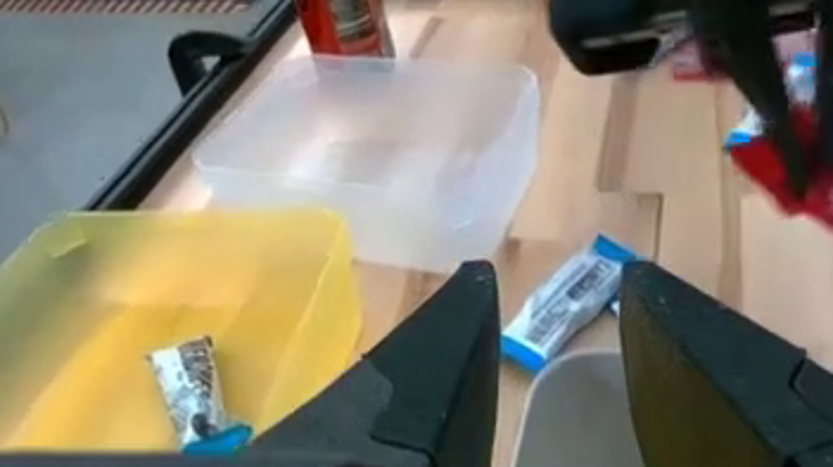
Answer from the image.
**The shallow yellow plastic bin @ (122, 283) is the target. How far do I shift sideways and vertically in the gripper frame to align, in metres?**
Move the gripper 0.228 m left and 0.167 m down.

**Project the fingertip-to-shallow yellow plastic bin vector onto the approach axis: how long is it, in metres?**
Roughly 0.301 m.

